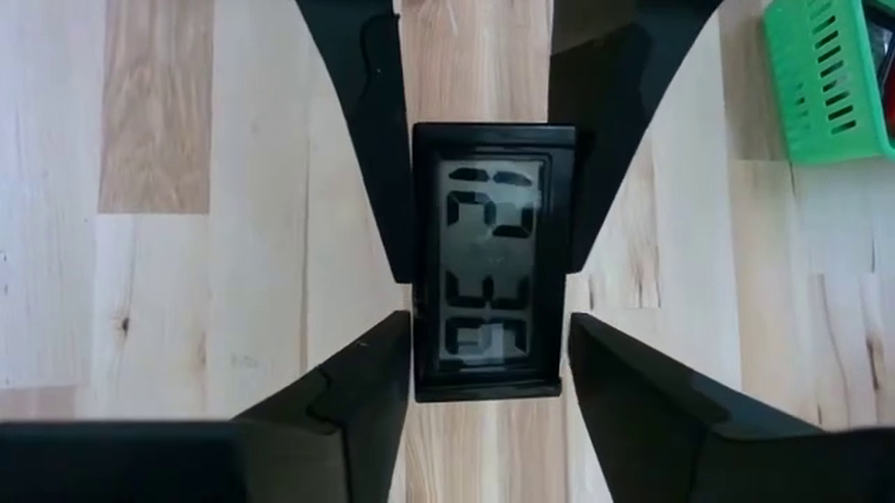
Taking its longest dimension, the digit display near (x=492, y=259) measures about 2.4 inches.
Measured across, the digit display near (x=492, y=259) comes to 1.2 inches.
